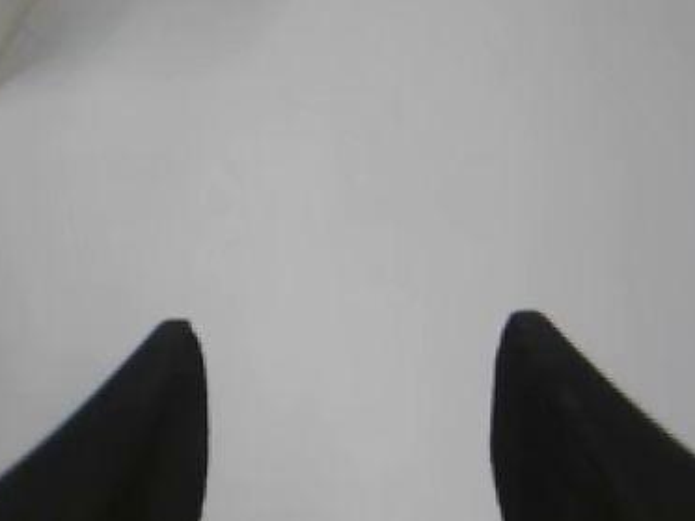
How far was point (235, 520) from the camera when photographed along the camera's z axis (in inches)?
13.30

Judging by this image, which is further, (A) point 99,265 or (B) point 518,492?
(A) point 99,265

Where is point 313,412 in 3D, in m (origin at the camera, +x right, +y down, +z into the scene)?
(-0.013, 0.059, 0.360)

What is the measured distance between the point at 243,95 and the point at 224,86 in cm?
1.1

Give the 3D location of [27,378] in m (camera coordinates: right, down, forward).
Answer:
(-0.126, 0.046, 0.369)

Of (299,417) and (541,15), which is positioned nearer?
(299,417)

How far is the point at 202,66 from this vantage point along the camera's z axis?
18.15 inches

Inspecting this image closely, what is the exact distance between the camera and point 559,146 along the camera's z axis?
0.43 m

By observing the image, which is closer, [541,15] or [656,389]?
[656,389]

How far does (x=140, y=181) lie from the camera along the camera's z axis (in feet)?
1.38

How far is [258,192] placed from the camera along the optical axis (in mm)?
417

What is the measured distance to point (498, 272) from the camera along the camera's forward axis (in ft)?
1.29

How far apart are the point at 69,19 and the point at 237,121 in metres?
0.12

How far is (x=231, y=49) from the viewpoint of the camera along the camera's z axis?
18.41 inches

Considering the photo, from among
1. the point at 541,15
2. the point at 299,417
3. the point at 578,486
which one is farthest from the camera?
the point at 541,15

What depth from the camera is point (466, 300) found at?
385 millimetres

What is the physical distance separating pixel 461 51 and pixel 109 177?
18.8 centimetres

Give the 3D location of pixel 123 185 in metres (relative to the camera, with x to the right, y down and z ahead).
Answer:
(-0.103, -0.035, 0.420)

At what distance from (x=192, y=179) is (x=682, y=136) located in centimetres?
23.3

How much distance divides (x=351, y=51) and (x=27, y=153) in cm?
16.7

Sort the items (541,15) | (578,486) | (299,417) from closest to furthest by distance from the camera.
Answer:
(578,486) → (299,417) → (541,15)

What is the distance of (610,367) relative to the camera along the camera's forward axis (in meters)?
0.37

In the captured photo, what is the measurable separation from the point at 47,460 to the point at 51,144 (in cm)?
37.2
